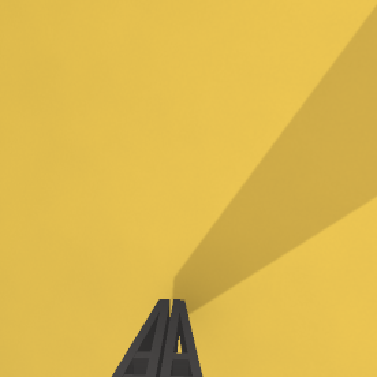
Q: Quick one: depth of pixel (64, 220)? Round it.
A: In this image, the depth of pixel (64, 220) is roughly 15 cm.
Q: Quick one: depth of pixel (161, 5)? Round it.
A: In this image, the depth of pixel (161, 5) is roughly 12 cm.
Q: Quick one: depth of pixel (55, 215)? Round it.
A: In this image, the depth of pixel (55, 215) is roughly 15 cm.
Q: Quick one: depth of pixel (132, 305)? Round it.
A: In this image, the depth of pixel (132, 305) is roughly 14 cm.
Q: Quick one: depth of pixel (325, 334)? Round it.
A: In this image, the depth of pixel (325, 334) is roughly 12 cm.
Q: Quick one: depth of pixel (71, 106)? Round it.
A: In this image, the depth of pixel (71, 106) is roughly 14 cm.
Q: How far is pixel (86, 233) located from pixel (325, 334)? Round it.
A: The Euclidean distance from pixel (86, 233) to pixel (325, 334) measures 8 cm.
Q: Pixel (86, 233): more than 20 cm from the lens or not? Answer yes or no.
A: No
